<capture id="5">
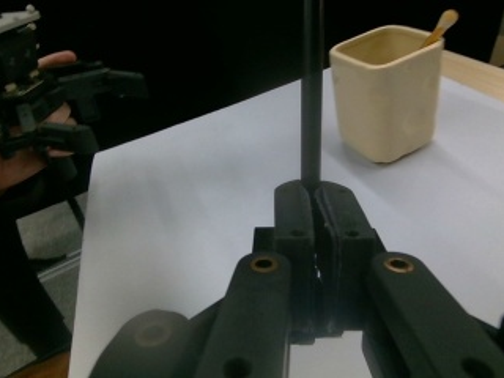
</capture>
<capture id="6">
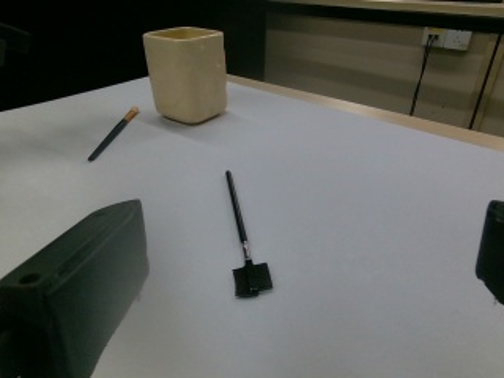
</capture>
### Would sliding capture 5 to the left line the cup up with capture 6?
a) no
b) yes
b) yes

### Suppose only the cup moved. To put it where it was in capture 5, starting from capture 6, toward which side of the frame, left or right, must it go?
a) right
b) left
a) right

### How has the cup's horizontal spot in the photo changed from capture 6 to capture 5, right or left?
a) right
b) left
a) right

